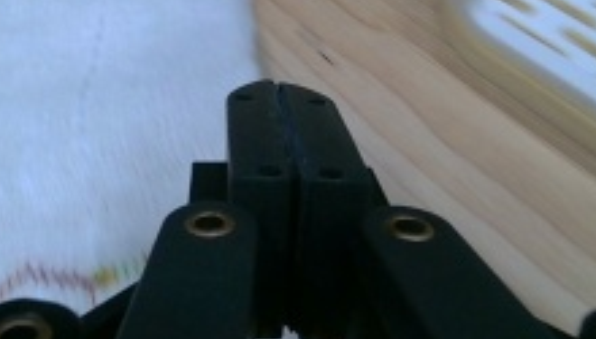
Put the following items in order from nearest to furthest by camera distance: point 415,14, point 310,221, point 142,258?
point 310,221, point 142,258, point 415,14

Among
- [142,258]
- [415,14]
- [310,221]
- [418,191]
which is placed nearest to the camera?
[310,221]

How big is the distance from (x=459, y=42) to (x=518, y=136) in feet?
0.108

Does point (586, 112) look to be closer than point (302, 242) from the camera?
No

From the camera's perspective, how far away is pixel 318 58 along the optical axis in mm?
177

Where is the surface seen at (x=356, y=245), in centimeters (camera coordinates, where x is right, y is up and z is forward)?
(0.7, -0.9, 7.6)

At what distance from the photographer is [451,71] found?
178 millimetres

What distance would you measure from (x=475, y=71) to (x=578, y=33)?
29 mm

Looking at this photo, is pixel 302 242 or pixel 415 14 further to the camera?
pixel 415 14

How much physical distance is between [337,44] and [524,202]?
6.8 cm

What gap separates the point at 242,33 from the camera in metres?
0.171

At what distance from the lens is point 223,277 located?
6.3cm

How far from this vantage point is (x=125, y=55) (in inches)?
6.25

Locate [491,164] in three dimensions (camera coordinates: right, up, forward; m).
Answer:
(0.050, 0.002, 0.162)

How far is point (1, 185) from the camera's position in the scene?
0.435ft

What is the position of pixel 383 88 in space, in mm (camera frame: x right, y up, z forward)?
(24, 24, 173)

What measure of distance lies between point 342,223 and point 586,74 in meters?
0.113

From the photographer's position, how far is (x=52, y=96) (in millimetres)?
149

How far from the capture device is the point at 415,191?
15.6 centimetres

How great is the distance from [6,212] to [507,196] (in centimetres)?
12.3

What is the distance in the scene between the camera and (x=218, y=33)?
0.166 m

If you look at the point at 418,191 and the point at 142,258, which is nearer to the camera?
the point at 142,258
